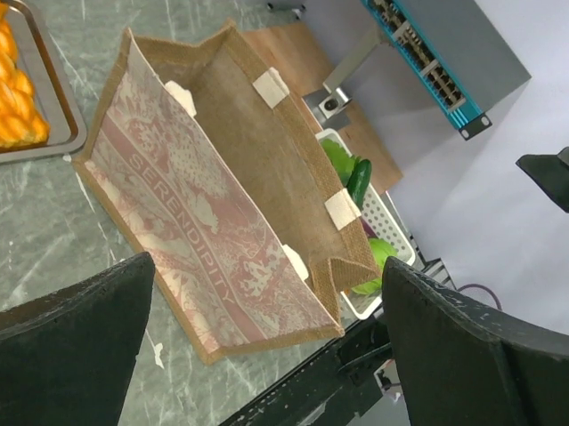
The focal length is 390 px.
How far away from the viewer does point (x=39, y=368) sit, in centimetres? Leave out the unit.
7.8

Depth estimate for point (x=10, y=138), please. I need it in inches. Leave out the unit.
18.6

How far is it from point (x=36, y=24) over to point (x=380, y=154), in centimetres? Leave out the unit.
69.7

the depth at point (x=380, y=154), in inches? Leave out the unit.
35.6

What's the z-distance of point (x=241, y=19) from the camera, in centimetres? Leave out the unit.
81.9

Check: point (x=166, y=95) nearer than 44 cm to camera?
yes

